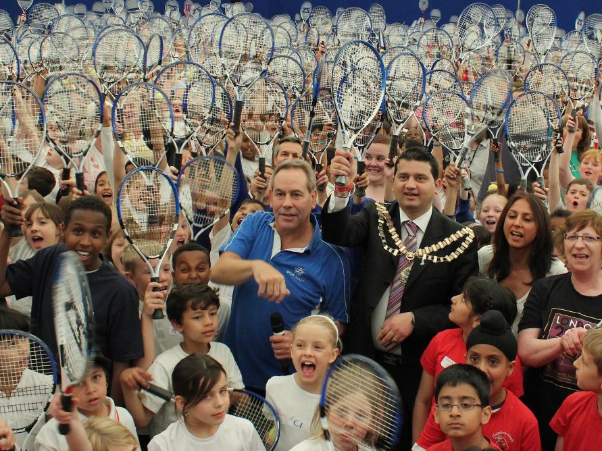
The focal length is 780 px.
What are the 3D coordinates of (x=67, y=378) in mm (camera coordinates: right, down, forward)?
(-831, 548, 2892)

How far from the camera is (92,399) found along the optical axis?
364cm

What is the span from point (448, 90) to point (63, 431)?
4.96 m

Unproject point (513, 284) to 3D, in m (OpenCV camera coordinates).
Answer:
(1.20, 0.34, 4.33)

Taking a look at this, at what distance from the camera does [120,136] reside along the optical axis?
599cm

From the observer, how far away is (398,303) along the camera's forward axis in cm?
429

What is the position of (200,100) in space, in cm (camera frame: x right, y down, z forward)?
(-86, -108, 683)

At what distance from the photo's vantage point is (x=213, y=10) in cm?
1600

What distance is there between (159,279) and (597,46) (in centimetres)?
1550

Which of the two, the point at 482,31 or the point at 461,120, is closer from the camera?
the point at 461,120

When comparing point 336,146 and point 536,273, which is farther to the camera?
point 336,146

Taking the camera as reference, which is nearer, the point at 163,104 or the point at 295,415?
the point at 295,415

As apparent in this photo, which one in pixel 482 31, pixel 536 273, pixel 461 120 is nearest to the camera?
pixel 536 273

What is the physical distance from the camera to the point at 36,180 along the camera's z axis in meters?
6.31

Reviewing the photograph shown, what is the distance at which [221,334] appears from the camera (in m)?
4.71

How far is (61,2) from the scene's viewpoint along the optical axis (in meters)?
23.1

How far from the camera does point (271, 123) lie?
7.00 m

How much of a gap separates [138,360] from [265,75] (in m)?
4.46

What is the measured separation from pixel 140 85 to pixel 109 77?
3.04 metres

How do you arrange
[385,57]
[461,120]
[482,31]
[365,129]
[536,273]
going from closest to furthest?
[536,273]
[365,129]
[461,120]
[385,57]
[482,31]

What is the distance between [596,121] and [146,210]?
18.5 ft

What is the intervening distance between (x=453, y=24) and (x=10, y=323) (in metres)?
17.2

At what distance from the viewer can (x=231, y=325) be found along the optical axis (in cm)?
450
